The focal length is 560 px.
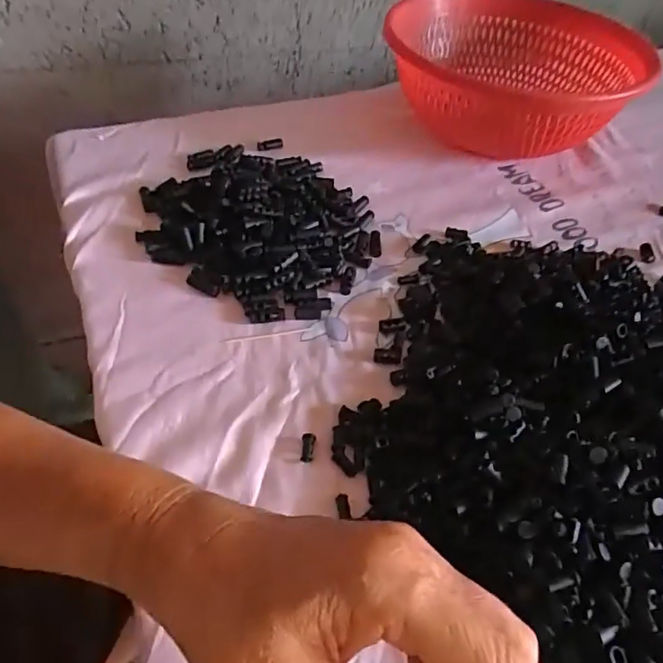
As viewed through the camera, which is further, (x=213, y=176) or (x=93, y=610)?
(x=213, y=176)

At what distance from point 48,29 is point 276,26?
0.296 m

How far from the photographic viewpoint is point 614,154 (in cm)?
58.9

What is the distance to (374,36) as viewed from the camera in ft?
2.882

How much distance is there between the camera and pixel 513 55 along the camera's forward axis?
2.147 feet

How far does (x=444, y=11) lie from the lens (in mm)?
622

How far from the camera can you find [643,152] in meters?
0.604

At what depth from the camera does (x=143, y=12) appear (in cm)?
74.1

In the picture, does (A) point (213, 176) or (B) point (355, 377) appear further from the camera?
(A) point (213, 176)

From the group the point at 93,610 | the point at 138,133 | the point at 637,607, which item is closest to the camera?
the point at 637,607

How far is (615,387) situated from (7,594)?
1.341ft

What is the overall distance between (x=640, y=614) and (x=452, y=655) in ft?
0.465

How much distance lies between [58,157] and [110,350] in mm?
254

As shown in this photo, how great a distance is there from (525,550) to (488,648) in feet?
0.392

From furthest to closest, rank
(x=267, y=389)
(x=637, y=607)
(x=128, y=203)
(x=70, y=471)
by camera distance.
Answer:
(x=128, y=203), (x=267, y=389), (x=637, y=607), (x=70, y=471)

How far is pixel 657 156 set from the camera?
0.602m

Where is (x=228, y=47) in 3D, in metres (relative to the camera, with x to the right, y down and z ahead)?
(-0.145, -0.399, 0.794)

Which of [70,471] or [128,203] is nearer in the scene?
[70,471]

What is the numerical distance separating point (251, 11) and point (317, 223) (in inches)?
18.51

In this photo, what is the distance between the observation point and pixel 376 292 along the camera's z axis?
42.8 centimetres

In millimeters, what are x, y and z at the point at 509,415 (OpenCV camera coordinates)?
(100, 47, 318)

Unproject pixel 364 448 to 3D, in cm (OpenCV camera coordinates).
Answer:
(1.9, 6.8, 32.5)

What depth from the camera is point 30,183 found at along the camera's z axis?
807 millimetres
